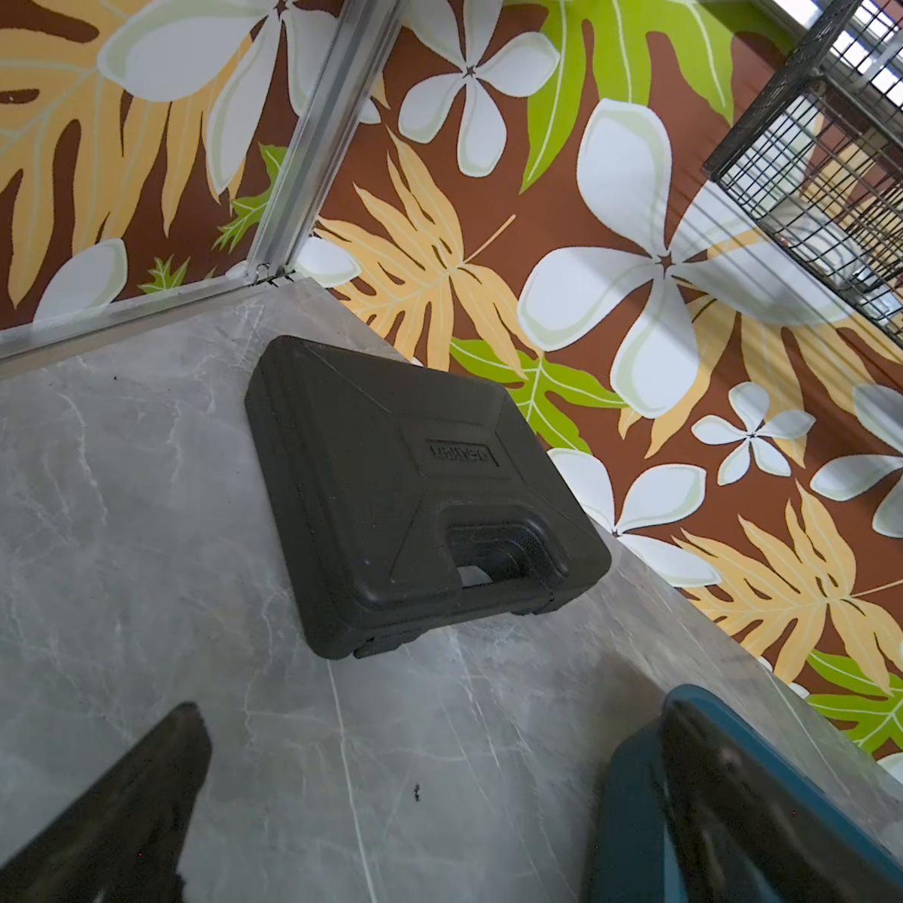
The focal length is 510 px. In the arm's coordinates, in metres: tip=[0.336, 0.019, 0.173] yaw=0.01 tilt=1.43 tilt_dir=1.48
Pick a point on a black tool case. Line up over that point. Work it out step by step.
Black tool case: at (418, 501)
Spot straight below the gripper: below the image
Gap right in the image ~ 0.049 m
Gap up in the image ~ 0.167 m
Image right, in the arm's axes = (cos(yaw), sin(yaw)) = (cos(0.01), sin(0.01)) = (1.000, 0.010)
Image up, in the arm's axes = (-sin(yaw), cos(yaw)) = (-0.010, 1.000)
Move = gap right * image right + gap up * image up = 0.049 * (1.000, 0.010) + 0.167 * (-0.010, 1.000) = (0.047, 0.167) m
Target = tip + move = (0.336, 0.019) + (0.047, 0.167) = (0.383, 0.186) m
Length of the move = sqrt(0.047**2 + 0.167**2) = 0.173 m
Lined up before the move (within 0.02 m)? 0.173 >= 0.02, so no
